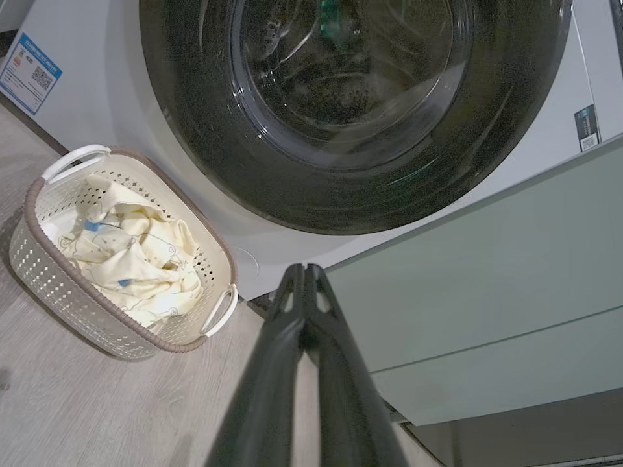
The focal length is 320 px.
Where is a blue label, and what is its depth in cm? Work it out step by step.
Location: (28, 71)
Edges: (6, 57), (50, 93)
Apparent size = √((50 - 6)² + (93 - 57)²) = 57 px
Real size ≈ 7.6 cm
Distance = focal length × real size / apparent size = 320 × 7.6 / 57 = 42.7 cm
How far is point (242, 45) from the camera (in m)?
0.405
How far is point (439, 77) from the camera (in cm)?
38.4
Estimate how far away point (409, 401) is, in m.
0.973
